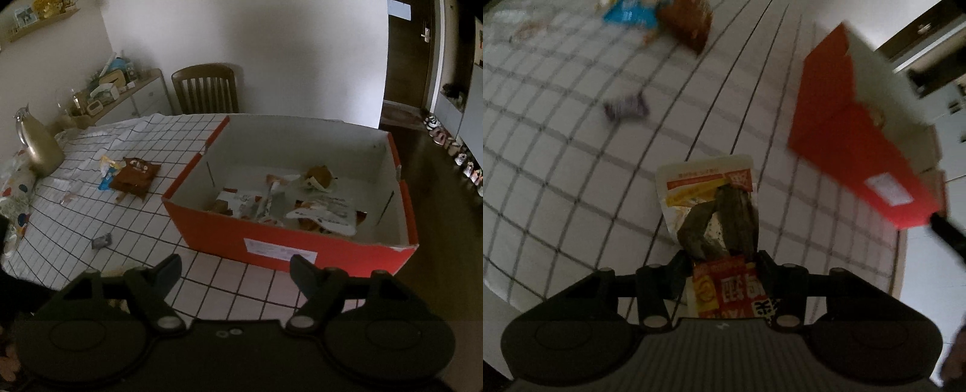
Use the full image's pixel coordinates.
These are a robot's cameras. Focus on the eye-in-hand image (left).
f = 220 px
Input: Identify the one closer to the camera: the red box at (289,241) or the point at (138,55).
Output: the red box at (289,241)
Input: What depth would a depth sensor at the camera report for the point at (194,223)? Answer in mm.
Output: about 254 millimetres
Input: I'd like the distance from the camera to the point at (358,248). Answer in mm.
Output: about 182 millimetres
Input: Note to self: check how much farther the point at (107,199) is from the camera than the point at (138,304). Answer in mm.
Output: about 378 millimetres
Input: Which object lies further away from the lens, the point at (109,211) or the point at (332,142)?
Output: the point at (109,211)
Input: Measure the straight-line distance from the point at (138,55) to the red box at (289,241). Answer in mm.
Output: about 1473 millimetres
